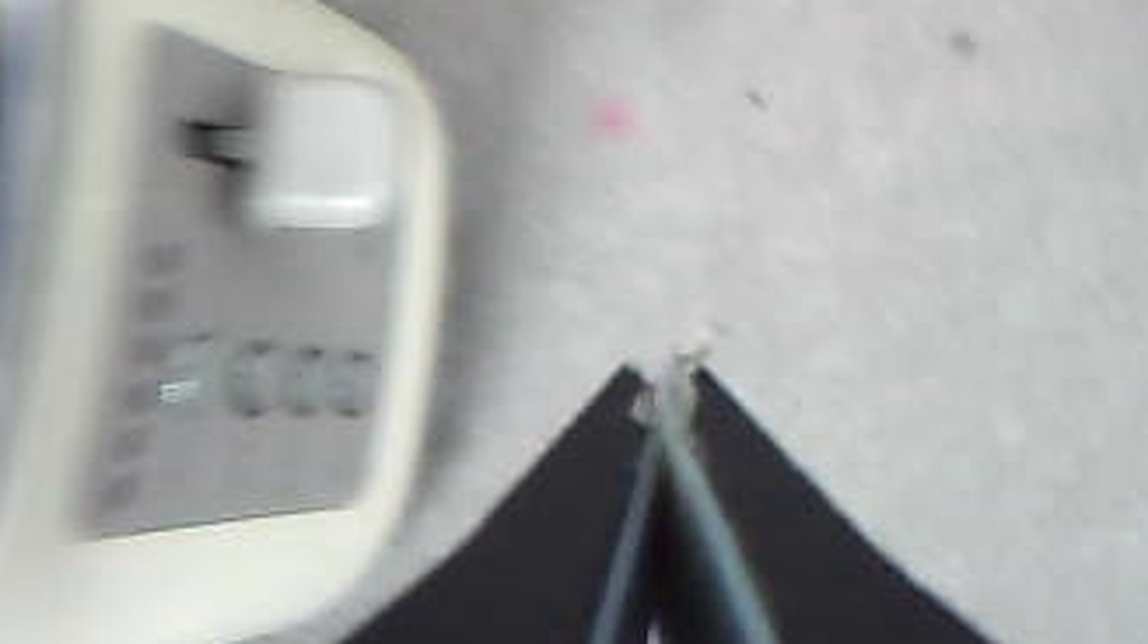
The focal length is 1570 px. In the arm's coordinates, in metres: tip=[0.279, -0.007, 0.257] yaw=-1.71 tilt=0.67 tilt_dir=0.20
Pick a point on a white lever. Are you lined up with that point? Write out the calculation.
White lever: pixel (316, 155)
Where the gripper would land, going straight down: (951, 471)
Gap right in the picture: about -0.093 m
Gap up in the picture: about 0.047 m
Picture right, in the arm's axes = (cos(yaw), sin(yaw)) = (cos(-1.71), sin(-1.71)) = (-0.139, -0.990)
Picture up, in the arm's axes = (-sin(yaw), cos(yaw)) = (0.990, -0.139)
Move = gap right * picture right + gap up * picture up = -0.093 * (-0.139, -0.990) + 0.047 * (0.990, -0.139) = (0.059, 0.086) m
Goal = tip + move = (0.279, -0.007) + (0.059, 0.086) = (0.338, 0.079) m
Length of the move = sqrt(0.059^2 + 0.086^2) = 0.104 m
Lined up (within 0.02 m)? 0.104 >= 0.02, so no
